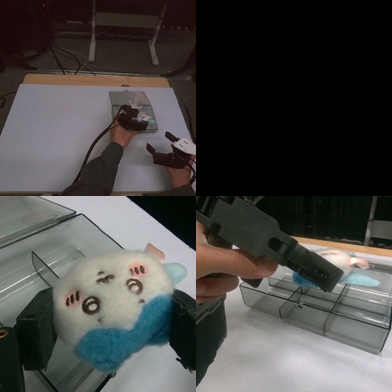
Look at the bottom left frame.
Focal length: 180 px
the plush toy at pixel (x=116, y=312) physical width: 53 mm
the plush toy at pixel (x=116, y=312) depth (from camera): 66 mm
